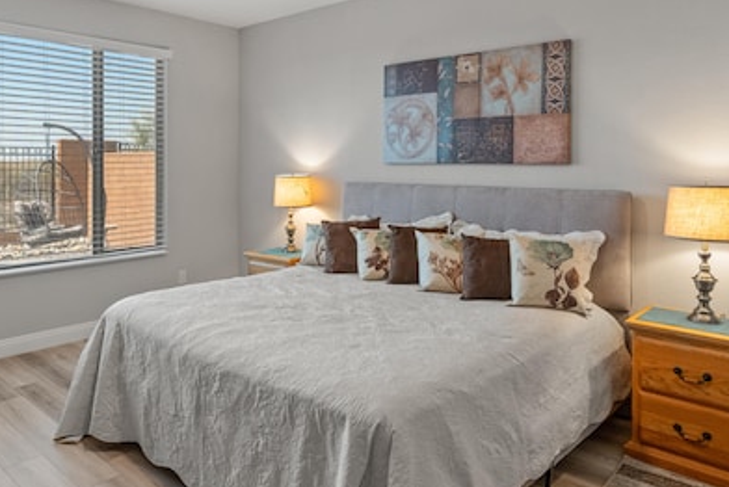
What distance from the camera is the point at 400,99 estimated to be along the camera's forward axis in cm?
415

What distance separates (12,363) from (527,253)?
11.0ft

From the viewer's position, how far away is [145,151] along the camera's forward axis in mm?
4656

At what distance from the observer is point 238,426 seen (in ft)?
7.00

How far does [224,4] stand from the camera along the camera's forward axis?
4.42 meters

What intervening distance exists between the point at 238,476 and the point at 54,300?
108 inches

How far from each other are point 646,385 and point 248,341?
185cm

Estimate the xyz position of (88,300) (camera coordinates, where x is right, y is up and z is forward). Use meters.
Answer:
(-2.17, -0.45, 4.35)

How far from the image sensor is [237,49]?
5247 millimetres

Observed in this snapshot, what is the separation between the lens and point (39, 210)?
4.02 meters

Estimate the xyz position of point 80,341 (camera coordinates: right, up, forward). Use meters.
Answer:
(-2.20, -0.76, 4.30)

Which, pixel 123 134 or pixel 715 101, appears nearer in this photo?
pixel 715 101

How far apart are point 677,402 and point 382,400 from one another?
5.48 feet

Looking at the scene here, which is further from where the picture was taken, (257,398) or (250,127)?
(250,127)

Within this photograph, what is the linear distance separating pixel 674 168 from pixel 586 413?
1384 millimetres

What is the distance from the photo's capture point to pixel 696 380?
279cm

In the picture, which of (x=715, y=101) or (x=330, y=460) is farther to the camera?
(x=715, y=101)

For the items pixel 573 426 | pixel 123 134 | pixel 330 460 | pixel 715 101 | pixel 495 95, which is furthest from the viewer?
pixel 123 134

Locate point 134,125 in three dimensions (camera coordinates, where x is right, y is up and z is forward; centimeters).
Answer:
(-189, 97, 454)

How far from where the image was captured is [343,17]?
4.46 meters

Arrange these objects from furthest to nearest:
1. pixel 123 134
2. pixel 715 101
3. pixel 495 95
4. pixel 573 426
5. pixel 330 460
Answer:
pixel 123 134 > pixel 495 95 > pixel 715 101 > pixel 573 426 > pixel 330 460

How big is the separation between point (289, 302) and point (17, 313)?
2.31m

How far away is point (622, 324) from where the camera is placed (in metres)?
3.35
